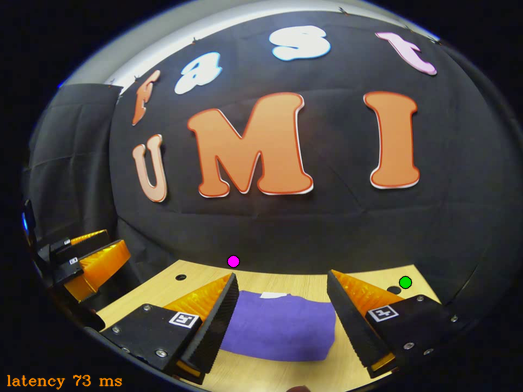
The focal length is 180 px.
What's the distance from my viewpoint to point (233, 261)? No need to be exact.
651 millimetres
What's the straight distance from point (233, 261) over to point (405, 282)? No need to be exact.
672 millimetres
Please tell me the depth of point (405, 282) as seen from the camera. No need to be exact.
382 millimetres
